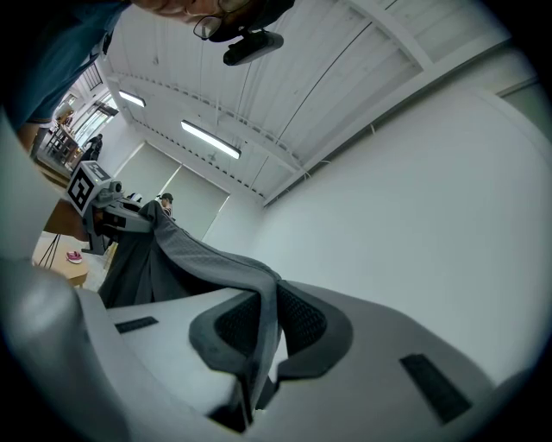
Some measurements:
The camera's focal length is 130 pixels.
1. which of the spot at pixel x=341, y=153 and the spot at pixel x=178, y=205 does the camera see from farther away
the spot at pixel x=178, y=205
2. Estimate the true distance between the spot at pixel x=327, y=123 and the spot at pixel x=243, y=112.
around 103 cm
3. Checking: how far is the spot at pixel x=212, y=215 from my camera right now?
around 296 cm
4. Range to the spot at pixel x=374, y=188?
around 63 cm
5. In terms of distance from the camera, by what margin does the spot at pixel x=243, y=112 exceed the spot at pixel x=327, y=123?
around 25 cm
6. Find the distance between the spot at pixel x=207, y=158 and the camera.
around 271 cm
